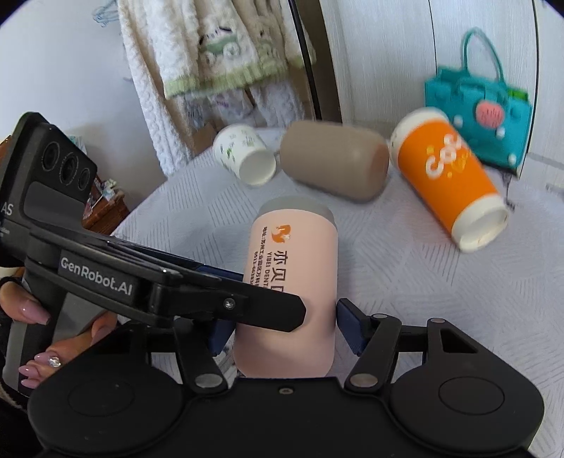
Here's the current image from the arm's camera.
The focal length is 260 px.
* **farther from lens, the white printed paper cup at (247, 155) or the knitted garment:** the knitted garment
* **larger camera distance the teal felt bag or the orange cup at (451, 183):** the teal felt bag
* **camera depth of the brown cup at (335, 162):** 9.8 inches
* **range the brown cup at (335, 162) to the white printed paper cup at (247, 155):** 4.4 inches
